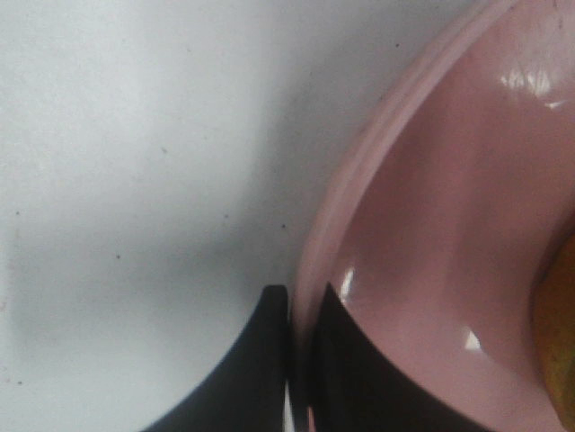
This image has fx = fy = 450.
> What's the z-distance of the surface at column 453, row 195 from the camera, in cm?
About 12.0 centimeters from the camera.
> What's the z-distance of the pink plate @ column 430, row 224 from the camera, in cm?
About 12.1 centimeters from the camera.
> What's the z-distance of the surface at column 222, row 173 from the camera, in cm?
About 11.7 centimeters from the camera.
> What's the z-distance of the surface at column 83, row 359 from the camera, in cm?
About 12.3 centimeters from the camera.
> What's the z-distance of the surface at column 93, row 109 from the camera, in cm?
About 10.5 centimeters from the camera.
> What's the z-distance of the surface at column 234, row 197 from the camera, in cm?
About 12.0 centimeters from the camera.
